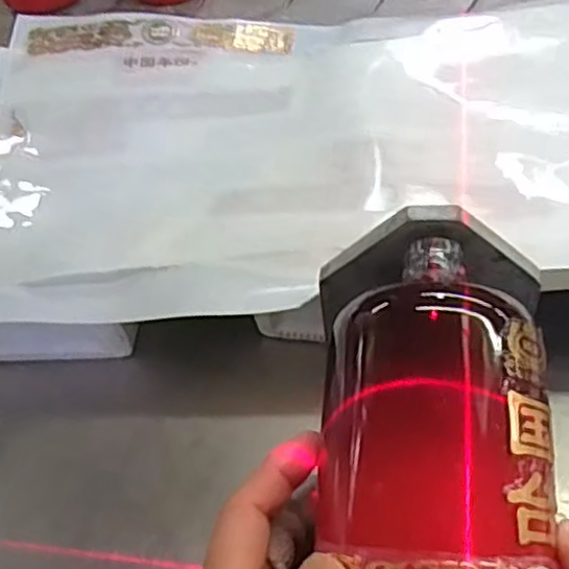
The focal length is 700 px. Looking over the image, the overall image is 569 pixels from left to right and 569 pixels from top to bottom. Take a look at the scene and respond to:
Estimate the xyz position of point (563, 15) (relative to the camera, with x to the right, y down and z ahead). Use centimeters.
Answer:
(18.8, -18.0, 46.2)

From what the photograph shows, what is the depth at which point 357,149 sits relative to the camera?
1.364 feet

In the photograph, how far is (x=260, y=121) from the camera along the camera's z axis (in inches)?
17.67

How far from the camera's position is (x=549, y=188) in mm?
391

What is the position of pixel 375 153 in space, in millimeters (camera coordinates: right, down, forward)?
(54, -77, 412)

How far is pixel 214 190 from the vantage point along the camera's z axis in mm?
412

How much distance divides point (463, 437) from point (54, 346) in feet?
0.893

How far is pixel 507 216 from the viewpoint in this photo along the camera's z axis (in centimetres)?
37.9

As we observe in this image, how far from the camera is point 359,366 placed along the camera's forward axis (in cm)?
25.8

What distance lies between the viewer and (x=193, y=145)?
0.445m

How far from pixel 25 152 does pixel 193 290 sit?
0.658 ft

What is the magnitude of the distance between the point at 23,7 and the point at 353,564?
1.763 ft

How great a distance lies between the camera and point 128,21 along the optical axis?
50.6 cm

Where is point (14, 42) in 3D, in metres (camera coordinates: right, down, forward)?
(-0.190, -0.171, 0.506)

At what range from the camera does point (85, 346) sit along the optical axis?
16.26 inches

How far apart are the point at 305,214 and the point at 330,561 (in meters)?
0.209
